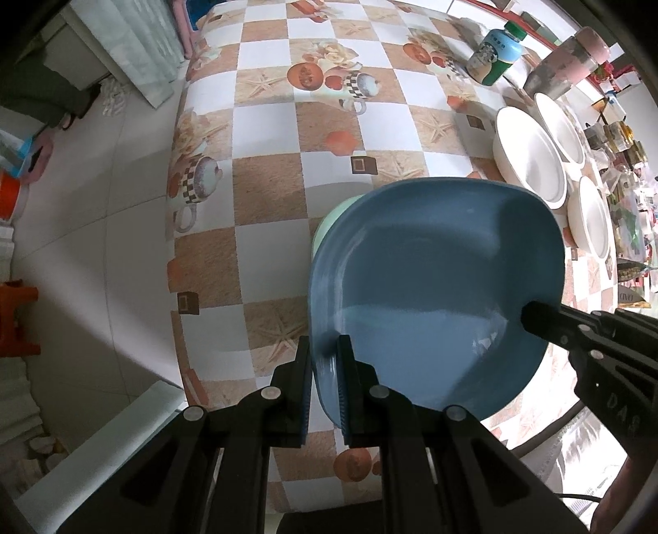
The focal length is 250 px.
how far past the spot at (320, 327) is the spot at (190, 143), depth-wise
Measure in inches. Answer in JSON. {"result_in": 3.4}
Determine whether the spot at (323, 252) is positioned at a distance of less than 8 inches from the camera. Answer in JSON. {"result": true}
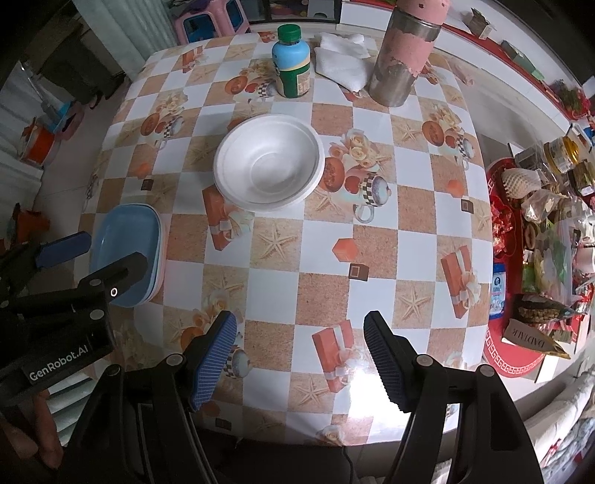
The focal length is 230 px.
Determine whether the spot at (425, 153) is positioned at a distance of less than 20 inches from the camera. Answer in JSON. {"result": true}
